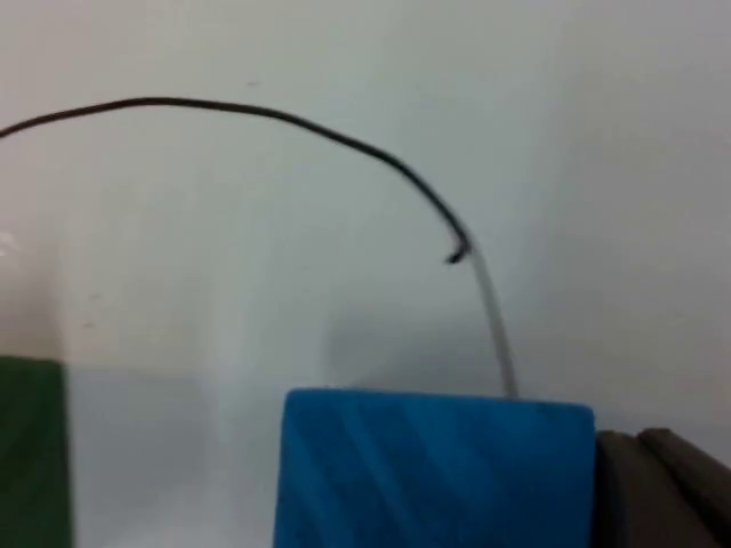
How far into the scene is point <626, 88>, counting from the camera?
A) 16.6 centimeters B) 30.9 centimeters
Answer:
A
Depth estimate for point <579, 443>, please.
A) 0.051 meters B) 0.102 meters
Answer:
B
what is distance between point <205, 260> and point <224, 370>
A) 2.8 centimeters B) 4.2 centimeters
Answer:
A
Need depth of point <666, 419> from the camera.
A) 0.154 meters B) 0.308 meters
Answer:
A
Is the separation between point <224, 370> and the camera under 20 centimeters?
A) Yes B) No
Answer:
A
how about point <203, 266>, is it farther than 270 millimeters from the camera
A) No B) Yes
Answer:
A
